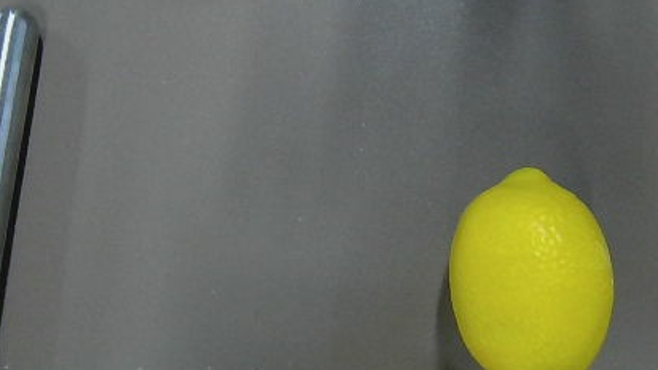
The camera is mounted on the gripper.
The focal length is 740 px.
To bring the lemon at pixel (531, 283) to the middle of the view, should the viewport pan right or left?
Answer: right
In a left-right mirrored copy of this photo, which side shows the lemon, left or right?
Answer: left
